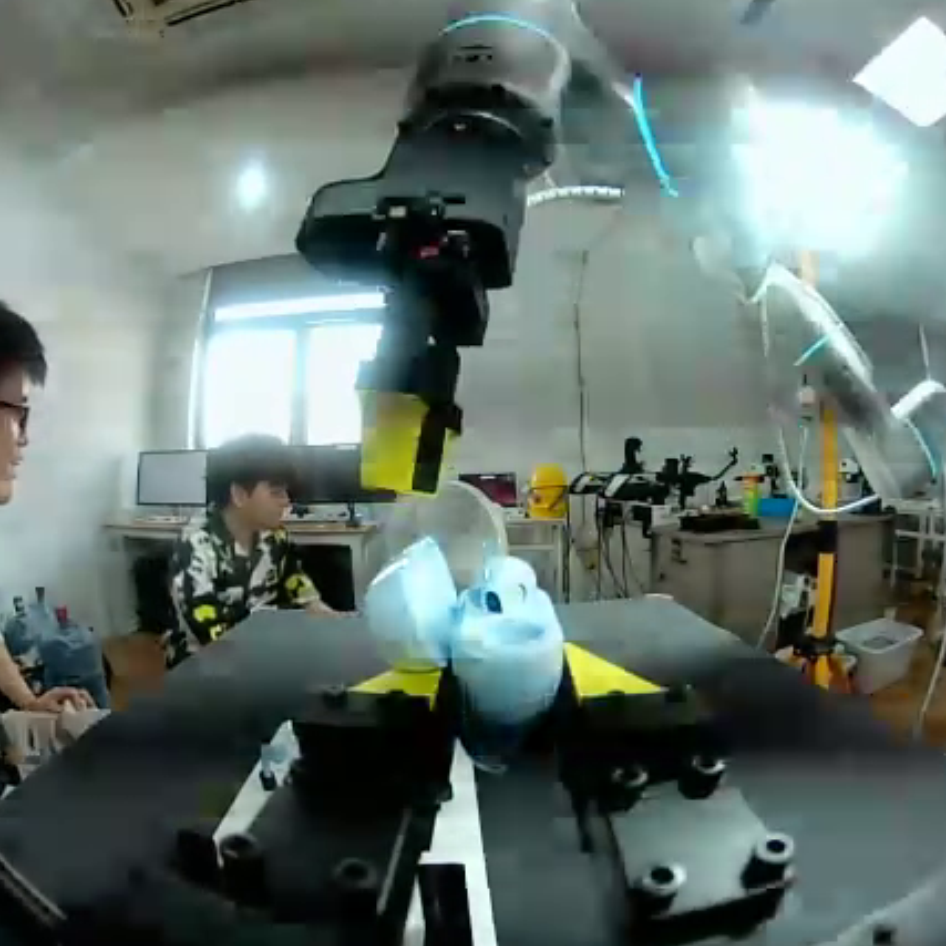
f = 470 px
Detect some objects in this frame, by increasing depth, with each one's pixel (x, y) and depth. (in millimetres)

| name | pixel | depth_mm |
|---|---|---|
| yellow object | [413, 683] | 89 |
| yellow object | [406, 448] | 185 |
| computer monitor | [178, 477] | 2281 |
| yellow object | [546, 495] | 2332 |
| computer monitor | [324, 472] | 2424 |
| computer monitor | [501, 488] | 2579 |

